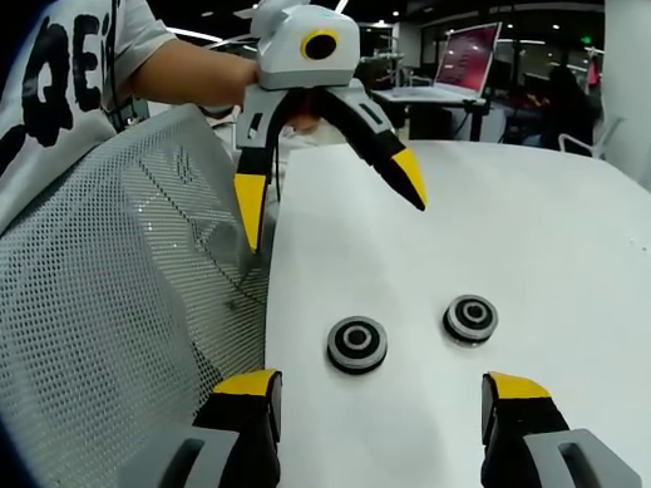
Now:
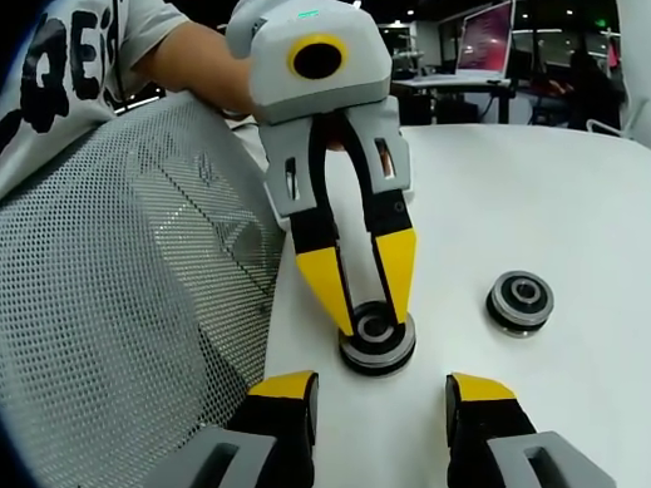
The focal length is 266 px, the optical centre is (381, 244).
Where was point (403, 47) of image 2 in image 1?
[384, 47]
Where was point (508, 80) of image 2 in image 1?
[484, 99]
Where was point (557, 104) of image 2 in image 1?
[532, 116]
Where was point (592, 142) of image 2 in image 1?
[559, 161]
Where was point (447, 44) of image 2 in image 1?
[428, 47]
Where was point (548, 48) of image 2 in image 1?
[529, 58]
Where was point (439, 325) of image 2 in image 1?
[405, 336]
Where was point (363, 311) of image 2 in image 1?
[349, 322]
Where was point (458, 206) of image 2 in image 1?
[424, 229]
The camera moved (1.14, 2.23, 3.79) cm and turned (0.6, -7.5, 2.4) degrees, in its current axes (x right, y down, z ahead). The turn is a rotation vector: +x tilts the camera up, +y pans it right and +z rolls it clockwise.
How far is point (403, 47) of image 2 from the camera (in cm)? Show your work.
In image 1: (384, 47)
Lens distortion: too large to triangulate
Depth by eye ≈ 335.5 cm
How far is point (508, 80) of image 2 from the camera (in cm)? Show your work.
In image 1: (484, 99)
Lens distortion: too large to triangulate
Depth by eye ≈ 50.7 cm
